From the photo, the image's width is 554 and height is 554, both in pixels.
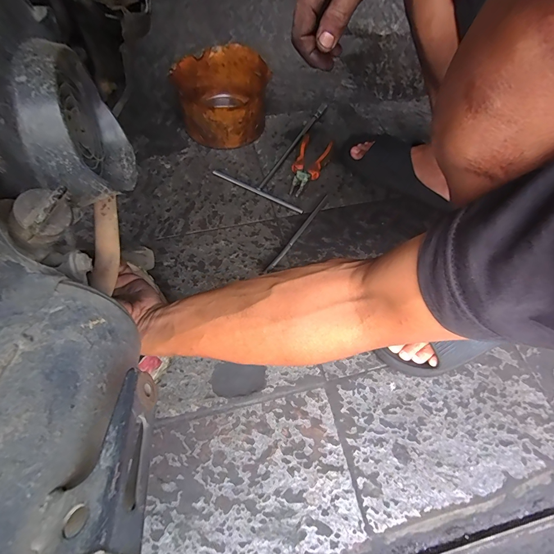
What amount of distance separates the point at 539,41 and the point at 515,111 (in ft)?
0.089

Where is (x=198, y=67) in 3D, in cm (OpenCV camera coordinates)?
(-16.1, -43.1, 65.1)

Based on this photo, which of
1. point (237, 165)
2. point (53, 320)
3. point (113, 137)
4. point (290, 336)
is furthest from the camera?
point (237, 165)

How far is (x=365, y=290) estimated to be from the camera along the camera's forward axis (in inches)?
9.93

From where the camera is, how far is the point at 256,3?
0.943 metres

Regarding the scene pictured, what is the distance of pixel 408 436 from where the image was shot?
16.44 inches

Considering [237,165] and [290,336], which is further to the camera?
[237,165]

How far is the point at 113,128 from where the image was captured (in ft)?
0.976

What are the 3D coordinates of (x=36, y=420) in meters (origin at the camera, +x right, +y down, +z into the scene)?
(-0.107, 0.064, 0.141)

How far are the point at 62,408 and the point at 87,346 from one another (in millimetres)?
39

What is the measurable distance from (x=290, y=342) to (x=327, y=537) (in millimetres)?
267

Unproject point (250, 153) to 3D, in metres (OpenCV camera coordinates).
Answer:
(-0.054, -0.257, 0.658)

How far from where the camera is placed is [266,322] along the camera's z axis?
0.278 meters

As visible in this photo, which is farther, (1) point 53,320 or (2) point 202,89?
(2) point 202,89

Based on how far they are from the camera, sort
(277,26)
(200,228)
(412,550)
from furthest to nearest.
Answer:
(277,26), (200,228), (412,550)

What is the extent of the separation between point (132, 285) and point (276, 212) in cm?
30.0

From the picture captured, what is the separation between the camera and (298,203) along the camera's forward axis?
1.965 feet

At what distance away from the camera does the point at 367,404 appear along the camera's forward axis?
1.420 feet

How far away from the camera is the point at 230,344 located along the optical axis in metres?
0.297

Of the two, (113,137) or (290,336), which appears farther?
(113,137)

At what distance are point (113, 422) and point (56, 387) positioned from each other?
0.122 ft

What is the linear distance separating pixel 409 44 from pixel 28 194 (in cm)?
99.5

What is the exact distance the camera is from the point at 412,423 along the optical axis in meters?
0.424
